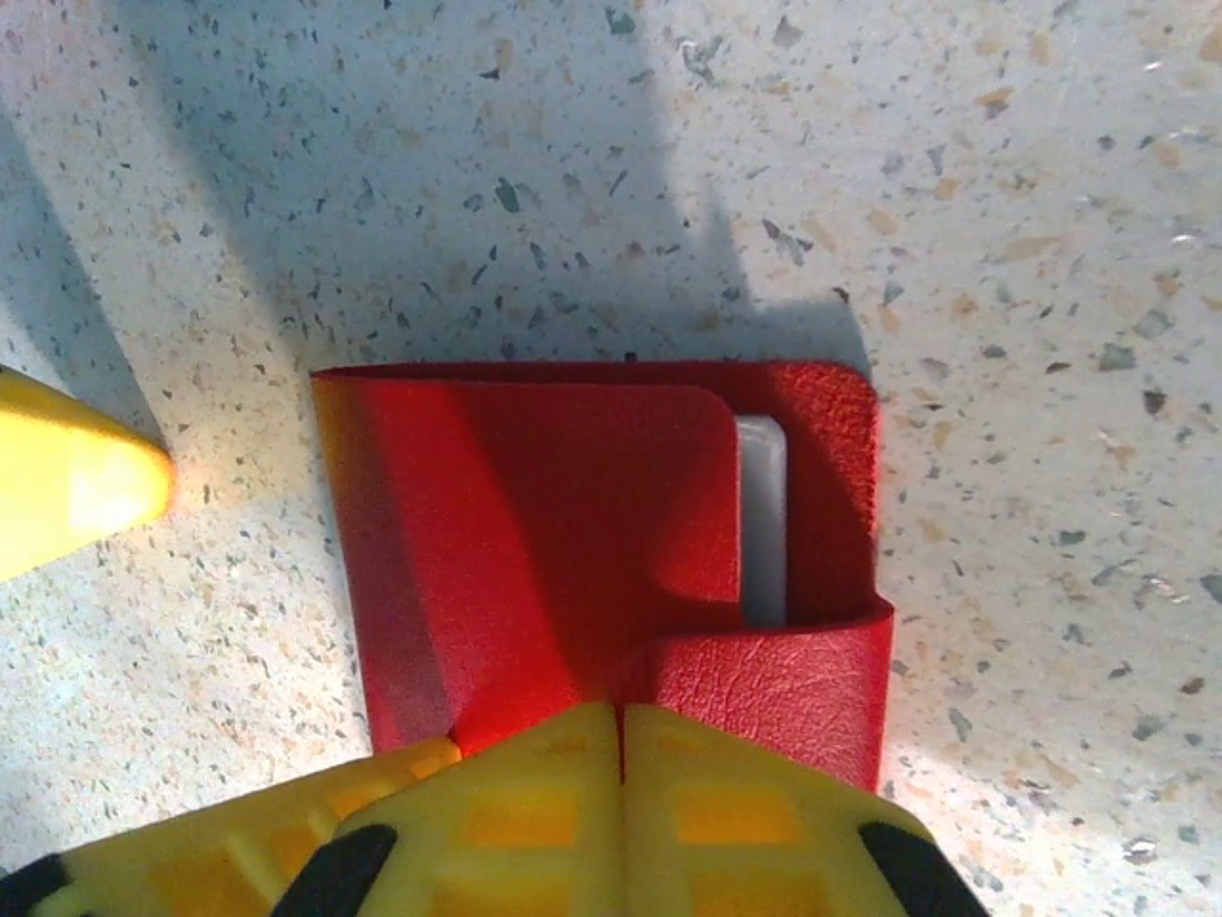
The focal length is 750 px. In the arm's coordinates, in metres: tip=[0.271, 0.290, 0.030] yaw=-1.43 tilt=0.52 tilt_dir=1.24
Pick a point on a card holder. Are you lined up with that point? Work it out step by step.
Card holder: at (575, 537)
Going straight down, the gripper lands at: (687, 671)
Offset right in the picture ~ -0.011 m
Offset up in the picture ~ 0.023 m
Picture right, in the arm's axes = (cos(yaw), sin(yaw)) = (cos(-1.43), sin(-1.43)) = (0.140, -0.990)
Picture up, in the arm's axes = (-sin(yaw), cos(yaw)) = (0.990, 0.140)
Move = offset right * picture right + offset up * picture up = -0.011 * (0.140, -0.990) + 0.023 * (0.990, 0.140) = (0.021, 0.014) m
New position = tip + move = (0.271, 0.290) + (0.021, 0.014) = (0.292, 0.304) m
Length of the move = sqrt(0.021**2 + 0.014**2) = 0.025 m
Lined up (within 0.02 m)? 0.025 >= 0.02, so no
